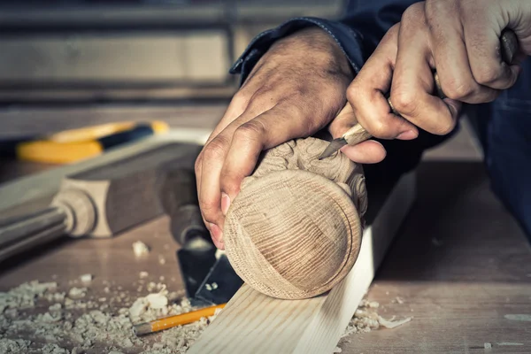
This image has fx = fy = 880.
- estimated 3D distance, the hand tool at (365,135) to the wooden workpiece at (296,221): 0.084 metres
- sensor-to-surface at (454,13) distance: 0.529 metres
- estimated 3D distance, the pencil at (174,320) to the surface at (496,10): 0.287 metres
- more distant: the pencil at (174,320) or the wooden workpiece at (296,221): The pencil
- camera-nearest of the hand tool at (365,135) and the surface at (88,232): The hand tool at (365,135)
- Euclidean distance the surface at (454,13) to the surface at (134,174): 0.385 metres
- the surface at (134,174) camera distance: 0.819 metres
